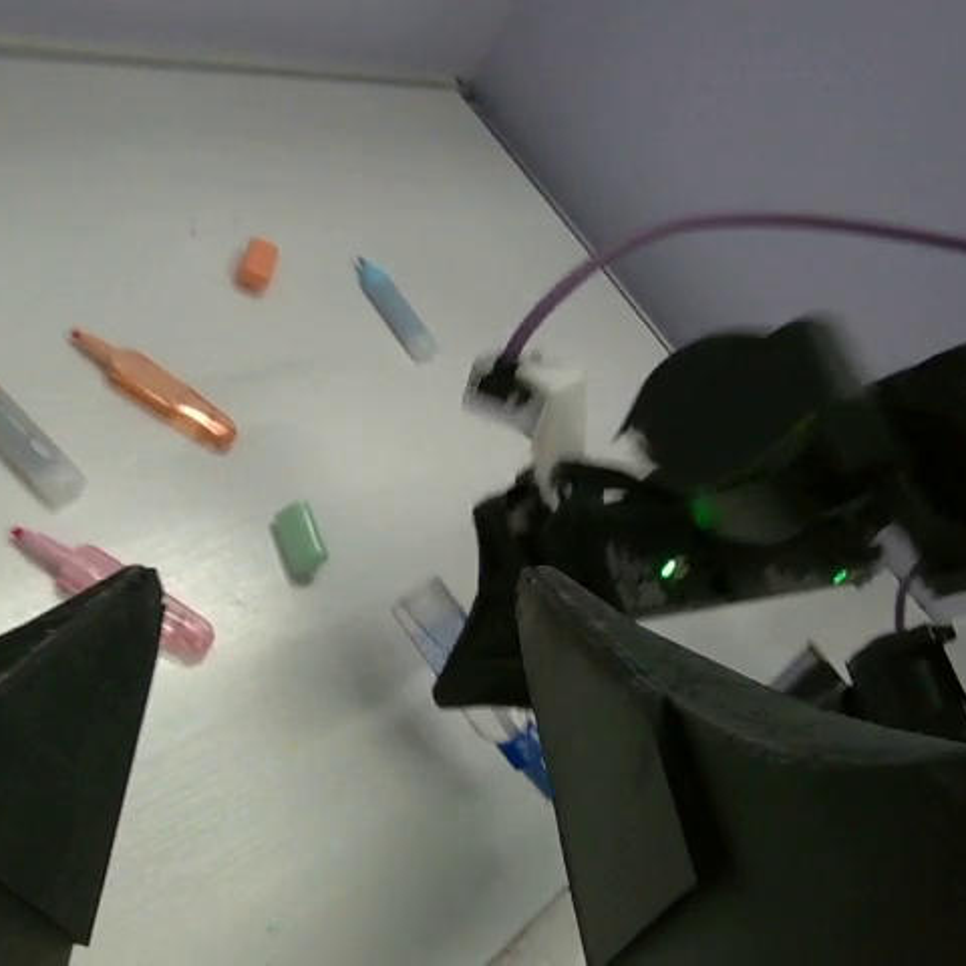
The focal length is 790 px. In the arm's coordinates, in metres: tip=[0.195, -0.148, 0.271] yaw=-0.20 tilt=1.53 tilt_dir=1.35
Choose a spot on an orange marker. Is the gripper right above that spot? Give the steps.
Orange marker: at (127, 367)
Going straight down, the gripper lands at: (95, 859)
Error right in the image: about -0.036 m (measured in the arm's xy plane; from this camera angle, the point appears right of the landing spot)
Error up in the image: about 0.271 m
Image right, in the arm's axes = (cos(yaw), sin(yaw)) = (cos(-0.20), sin(-0.20)) = (0.980, -0.199)
Image up, in the arm's axes = (-sin(yaw), cos(yaw)) = (0.199, 0.980)
Move = error right * image right + error up * image up = -0.036 * (0.980, -0.199) + 0.271 * (0.199, 0.980) = (0.019, 0.273) m
Target = tip + move = (0.195, -0.148) + (0.019, 0.273) = (0.214, 0.125) m
Distance to move = sqrt(0.019^2 + 0.273^2) = 0.274 m
Lined up (within 0.02 m)? 0.274 >= 0.02, so no
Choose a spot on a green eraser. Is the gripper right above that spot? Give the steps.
Green eraser: at (296, 534)
Going straight down, the gripper lands at: (95, 859)
Error right in the image: about 0.080 m
Error up in the image: about 0.184 m
Image right, in the arm's axes = (cos(yaw), sin(yaw)) = (cos(-0.20), sin(-0.20)) = (0.980, -0.199)
Image up, in the arm's axes = (-sin(yaw), cos(yaw)) = (0.199, 0.980)
Move = error right * image right + error up * image up = 0.080 * (0.980, -0.199) + 0.184 * (0.199, 0.980) = (0.115, 0.164) m
Target = tip + move = (0.195, -0.148) + (0.115, 0.164) = (0.310, 0.016) m
Distance to move = sqrt(0.115^2 + 0.164^2) = 0.200 m
Lined up (within 0.02 m)? 0.200 >= 0.02, so no
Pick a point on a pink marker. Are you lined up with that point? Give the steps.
Pink marker: at (77, 568)
Going straight down, the gripper lands at: (95, 859)
Error right in the image: about -0.036 m
Error up in the image: about 0.132 m
Image right, in the arm's axes = (cos(yaw), sin(yaw)) = (cos(-0.20), sin(-0.20)) = (0.980, -0.199)
Image up, in the arm's axes = (-sin(yaw), cos(yaw)) = (0.199, 0.980)
Move = error right * image right + error up * image up = -0.036 * (0.980, -0.199) + 0.132 * (0.199, 0.980) = (-0.009, 0.137) m
Target = tip + move = (0.195, -0.148) + (-0.009, 0.137) = (0.186, -0.011) m
Distance to move = sqrt((-0.009)^2 + 0.137^2) = 0.137 m
Lined up (within 0.02 m)? 0.137 >= 0.02, so no
